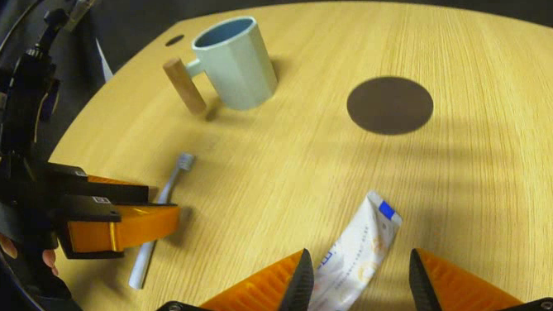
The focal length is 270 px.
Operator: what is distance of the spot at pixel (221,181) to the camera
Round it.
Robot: 26 cm
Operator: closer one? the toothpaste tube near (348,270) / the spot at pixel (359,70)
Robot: the toothpaste tube near (348,270)
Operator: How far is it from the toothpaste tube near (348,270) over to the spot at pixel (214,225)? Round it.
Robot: 12 cm
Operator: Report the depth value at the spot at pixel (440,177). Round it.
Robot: 18 cm
